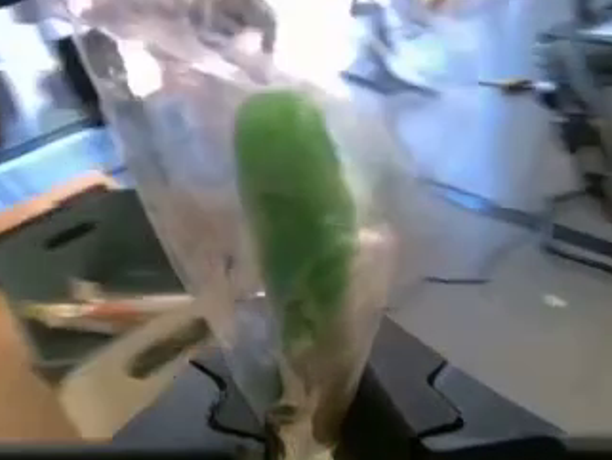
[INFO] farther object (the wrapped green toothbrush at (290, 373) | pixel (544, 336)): pixel (544, 336)
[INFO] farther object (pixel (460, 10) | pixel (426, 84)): pixel (460, 10)
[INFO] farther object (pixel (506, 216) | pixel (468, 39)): pixel (468, 39)
